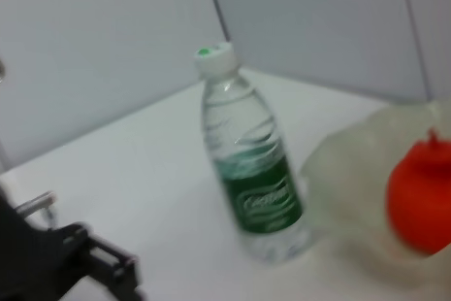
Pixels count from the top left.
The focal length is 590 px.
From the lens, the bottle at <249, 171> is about 436 millimeters away.
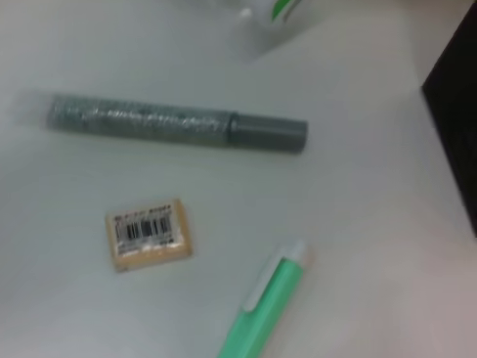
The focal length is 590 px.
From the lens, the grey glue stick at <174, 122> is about 251 millimeters away.
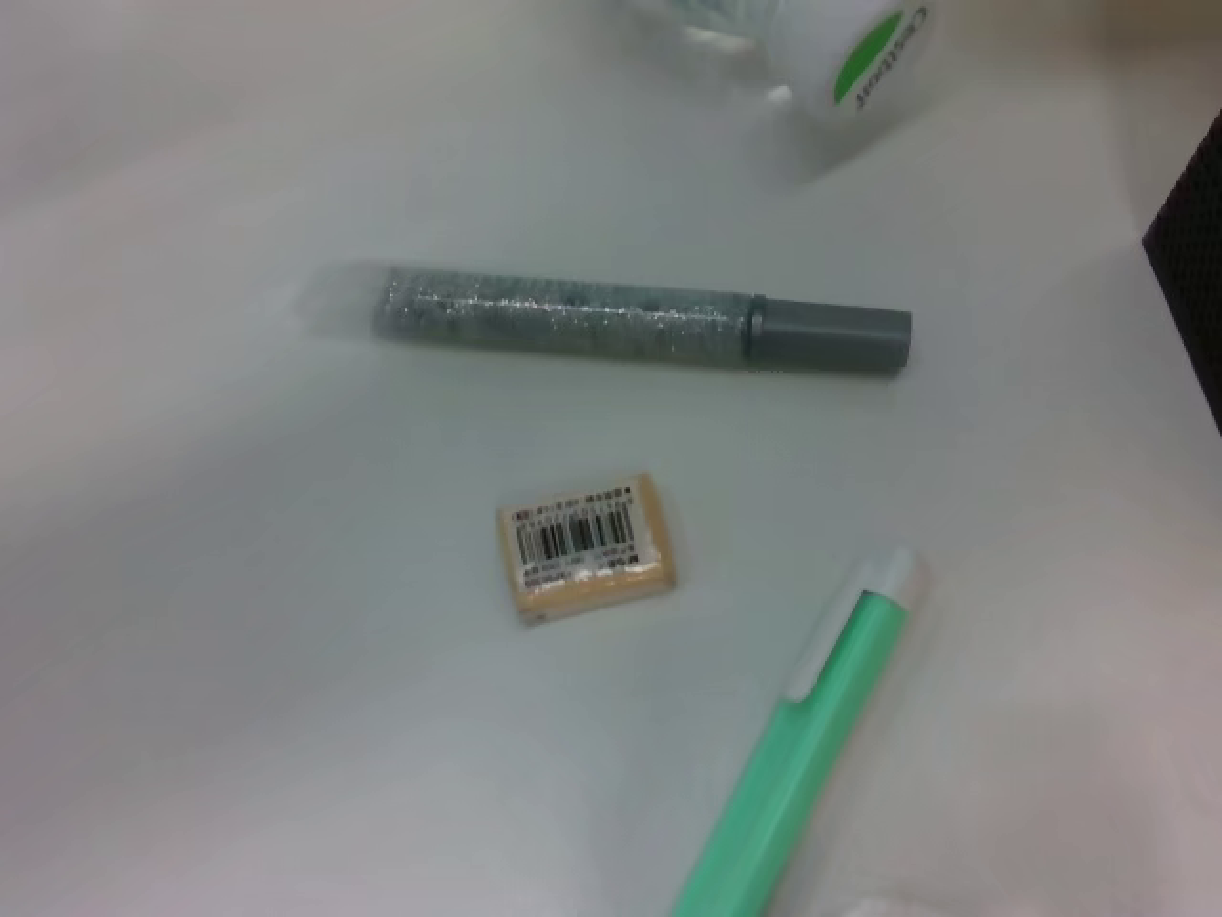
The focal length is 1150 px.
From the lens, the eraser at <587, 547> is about 220 millimeters away.
